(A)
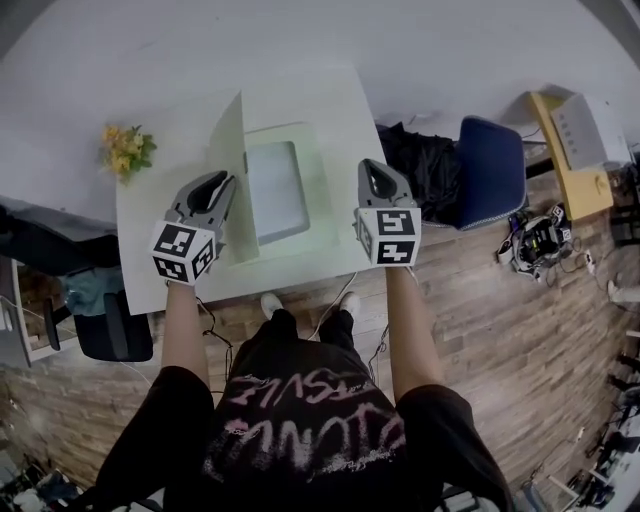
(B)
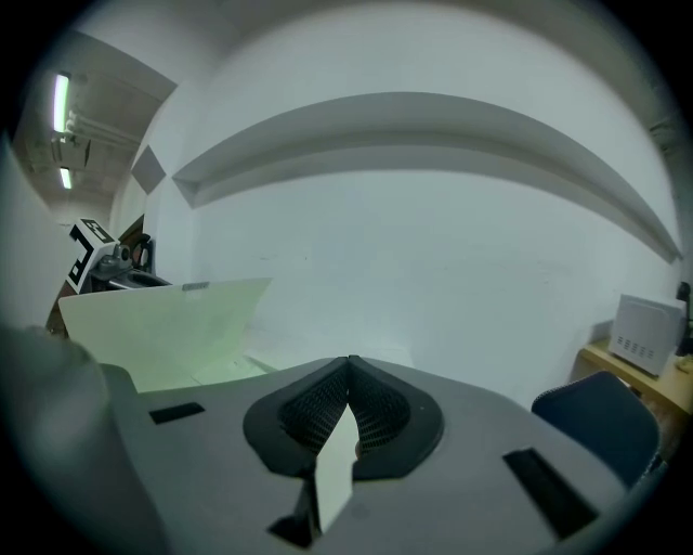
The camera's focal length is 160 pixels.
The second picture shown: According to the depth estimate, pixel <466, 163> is 38.4 centimetres from the camera.
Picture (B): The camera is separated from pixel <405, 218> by 44.7 centimetres.
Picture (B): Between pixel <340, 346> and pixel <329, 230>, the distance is 38.1 centimetres.
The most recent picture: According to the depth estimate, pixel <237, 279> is 60.5 centimetres from the camera.
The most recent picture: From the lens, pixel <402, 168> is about 43.2 centimetres away.
